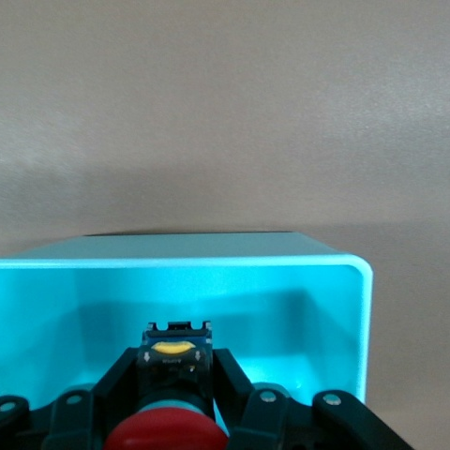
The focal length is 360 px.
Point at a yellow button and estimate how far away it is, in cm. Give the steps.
Position in the image: (178, 347)
Edges: (152, 348), (192, 348)
Size in the image = 192 − 152 = 40 px
True size ≈ 1.5 cm
Distance from the camera = focal length × true size ÷ size in the image = 360 × 1.5 ÷ 40 = 13.5 cm
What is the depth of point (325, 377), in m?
0.177
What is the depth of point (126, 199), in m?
0.196
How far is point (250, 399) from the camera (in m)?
0.105
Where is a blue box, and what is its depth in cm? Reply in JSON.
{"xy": [55, 309], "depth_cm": 18.7}
